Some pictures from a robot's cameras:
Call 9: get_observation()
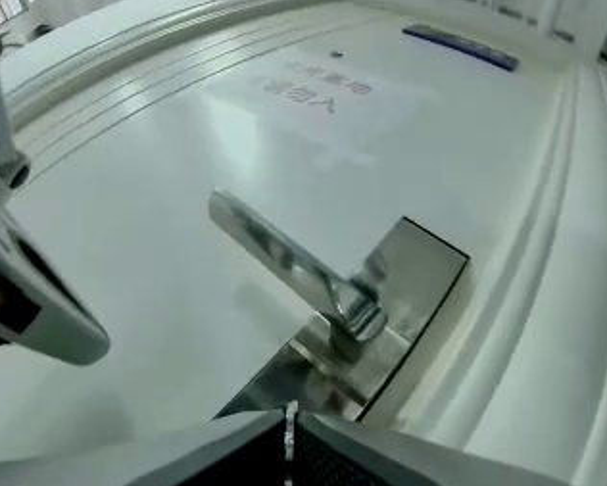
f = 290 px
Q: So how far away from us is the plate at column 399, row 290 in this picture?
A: 20.3 centimeters
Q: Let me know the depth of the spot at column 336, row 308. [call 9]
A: 13.6 centimeters
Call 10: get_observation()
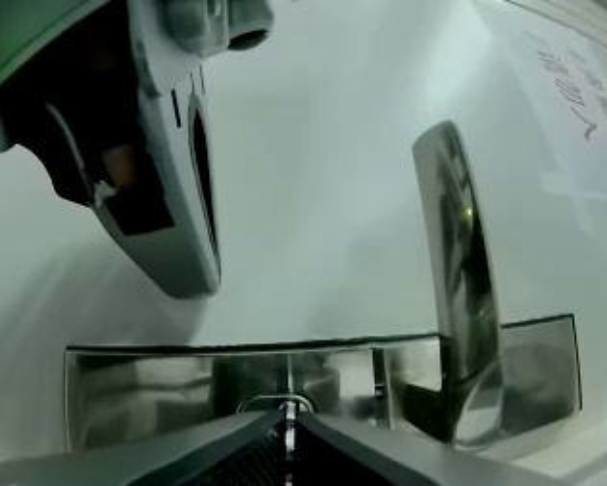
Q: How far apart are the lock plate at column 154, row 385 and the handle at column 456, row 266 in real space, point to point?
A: 15.6 centimeters
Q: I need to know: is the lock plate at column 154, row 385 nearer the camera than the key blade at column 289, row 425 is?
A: nope
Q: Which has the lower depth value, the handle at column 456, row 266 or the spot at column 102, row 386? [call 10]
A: the handle at column 456, row 266
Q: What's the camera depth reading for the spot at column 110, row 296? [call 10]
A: 15.1 centimeters
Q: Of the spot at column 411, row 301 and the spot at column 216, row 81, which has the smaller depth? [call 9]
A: the spot at column 411, row 301
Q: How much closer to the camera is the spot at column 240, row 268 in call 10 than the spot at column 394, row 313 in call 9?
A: 3.1 centimeters
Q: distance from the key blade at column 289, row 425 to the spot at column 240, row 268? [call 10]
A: 8.9 centimeters
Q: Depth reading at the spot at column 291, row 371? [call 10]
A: 14.0 centimeters
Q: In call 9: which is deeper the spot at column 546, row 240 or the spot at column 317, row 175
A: the spot at column 317, row 175
